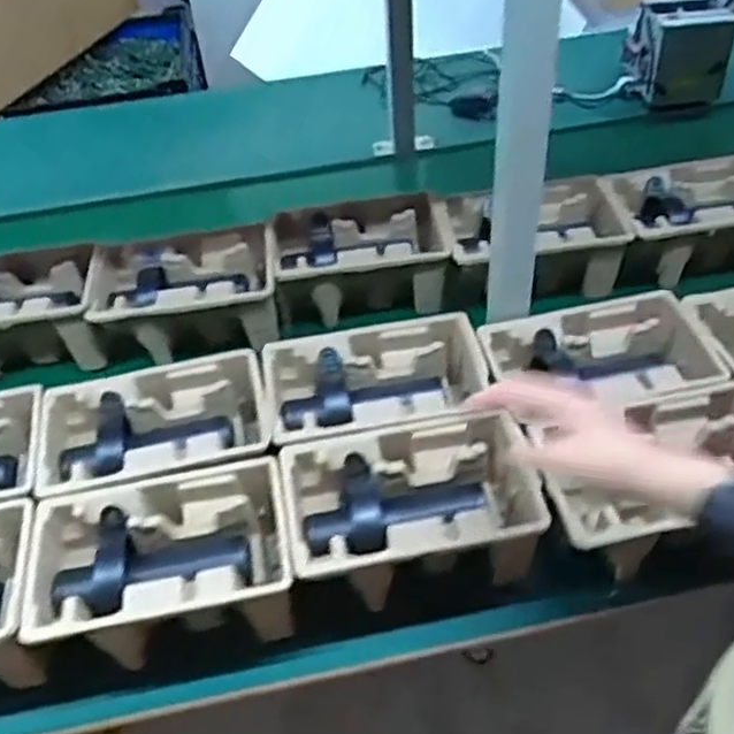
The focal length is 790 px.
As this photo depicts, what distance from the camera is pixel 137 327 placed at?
963 millimetres

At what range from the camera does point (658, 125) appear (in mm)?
1452

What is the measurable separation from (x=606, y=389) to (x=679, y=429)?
0.078 meters

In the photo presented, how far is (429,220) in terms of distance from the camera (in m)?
1.051

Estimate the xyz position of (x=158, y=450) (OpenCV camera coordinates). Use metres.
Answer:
(-0.202, 0.081, 0.765)

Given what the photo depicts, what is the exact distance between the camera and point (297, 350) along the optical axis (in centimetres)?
86.6

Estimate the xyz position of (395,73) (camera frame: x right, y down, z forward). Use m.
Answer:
(0.049, -0.507, 1.365)

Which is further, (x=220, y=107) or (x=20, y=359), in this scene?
(x=220, y=107)

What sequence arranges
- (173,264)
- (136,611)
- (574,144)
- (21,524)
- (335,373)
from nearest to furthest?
(136,611) → (21,524) → (335,373) → (173,264) → (574,144)

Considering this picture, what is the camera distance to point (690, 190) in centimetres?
107.9

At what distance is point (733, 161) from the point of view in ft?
3.609

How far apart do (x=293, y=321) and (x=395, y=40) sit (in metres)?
0.549

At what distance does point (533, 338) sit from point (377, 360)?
0.173 meters

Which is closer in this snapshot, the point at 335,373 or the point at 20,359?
the point at 335,373

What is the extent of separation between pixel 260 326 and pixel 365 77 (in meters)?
0.659

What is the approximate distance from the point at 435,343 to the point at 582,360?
0.162 m

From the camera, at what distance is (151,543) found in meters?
0.723

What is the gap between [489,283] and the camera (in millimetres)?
1046

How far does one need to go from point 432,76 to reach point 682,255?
0.663 m

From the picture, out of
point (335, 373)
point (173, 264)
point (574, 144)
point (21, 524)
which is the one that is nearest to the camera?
point (21, 524)

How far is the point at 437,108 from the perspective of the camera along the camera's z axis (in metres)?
1.425

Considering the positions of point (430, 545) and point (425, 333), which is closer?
point (430, 545)

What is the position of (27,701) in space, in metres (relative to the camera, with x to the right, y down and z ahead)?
(-0.310, 0.304, 0.719)
